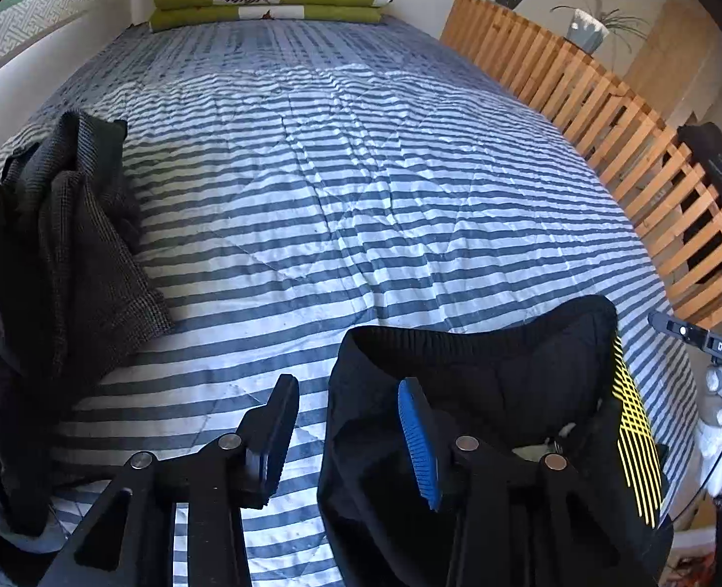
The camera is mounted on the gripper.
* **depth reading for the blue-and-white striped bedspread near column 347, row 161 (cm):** 33.4
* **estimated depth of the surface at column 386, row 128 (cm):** 39.3
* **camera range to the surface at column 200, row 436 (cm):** 17.4
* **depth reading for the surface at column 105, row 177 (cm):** 19.1
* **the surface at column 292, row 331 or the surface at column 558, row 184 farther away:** surface at column 558, row 184
